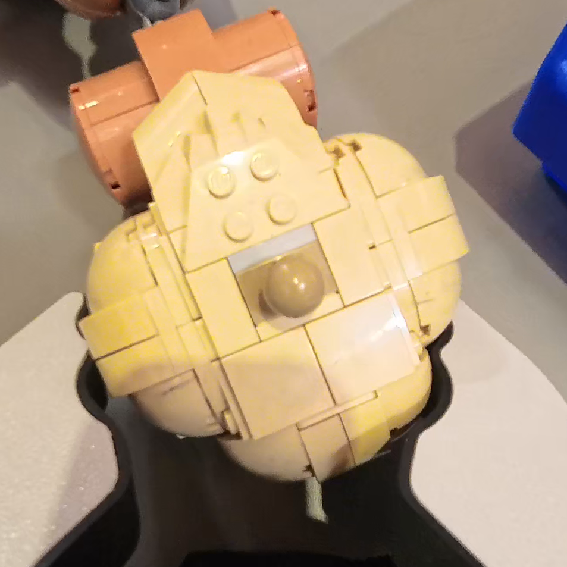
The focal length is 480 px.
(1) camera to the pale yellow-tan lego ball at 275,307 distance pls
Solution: 8.3 centimeters
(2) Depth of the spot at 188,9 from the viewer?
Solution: 21.1 centimeters
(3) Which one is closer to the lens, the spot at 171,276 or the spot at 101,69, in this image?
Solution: The spot at 171,276
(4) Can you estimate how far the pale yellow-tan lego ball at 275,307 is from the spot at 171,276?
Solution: 2.0 centimeters
